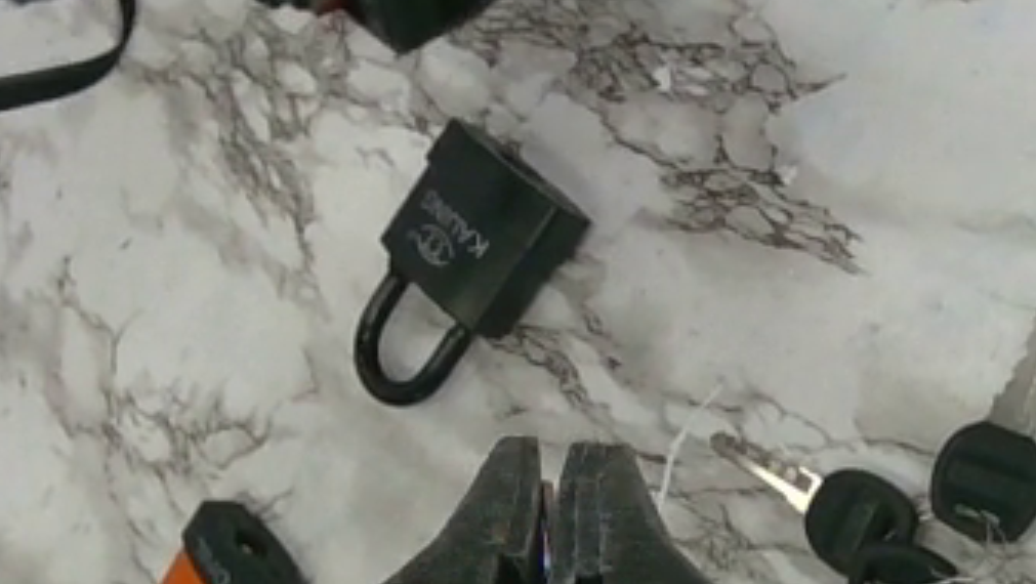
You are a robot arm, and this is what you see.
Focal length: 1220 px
**Question:** Hey, how wide's the black padlock @ 484,228?
**Answer:** approximately 0.052 m

**Question:** From the black padlock @ 484,228, how far is the silver key @ 1019,407?
**Answer:** approximately 0.160 m

